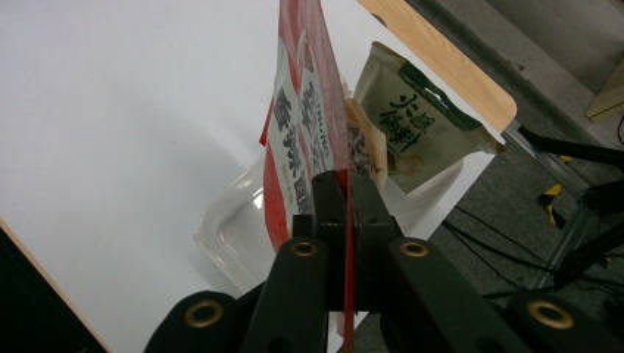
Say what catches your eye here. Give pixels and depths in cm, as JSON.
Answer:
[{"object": "red sachet", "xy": [302, 125], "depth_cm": 14.2}, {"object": "pale green sachet", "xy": [411, 125], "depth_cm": 30.3}]

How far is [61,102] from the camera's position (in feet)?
1.126

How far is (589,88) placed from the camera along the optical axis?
1358 millimetres

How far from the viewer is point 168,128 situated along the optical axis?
1.165 feet

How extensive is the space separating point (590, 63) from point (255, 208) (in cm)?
175.5

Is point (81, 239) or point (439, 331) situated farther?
point (81, 239)

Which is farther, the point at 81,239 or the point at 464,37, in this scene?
the point at 464,37

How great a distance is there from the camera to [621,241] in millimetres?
989

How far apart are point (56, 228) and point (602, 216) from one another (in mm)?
1572

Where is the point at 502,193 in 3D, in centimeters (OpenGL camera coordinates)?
(68.4, -6.2, -113.8)

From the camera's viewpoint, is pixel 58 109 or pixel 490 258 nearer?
pixel 58 109

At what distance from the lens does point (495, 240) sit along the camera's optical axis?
1078 millimetres

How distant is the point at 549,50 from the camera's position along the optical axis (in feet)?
4.551

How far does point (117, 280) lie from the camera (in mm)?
300

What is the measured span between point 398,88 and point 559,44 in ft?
5.263

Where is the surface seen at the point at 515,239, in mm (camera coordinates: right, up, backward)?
(703, -217, -1092)

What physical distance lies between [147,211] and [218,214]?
7.0 centimetres

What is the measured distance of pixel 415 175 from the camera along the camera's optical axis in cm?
33.5
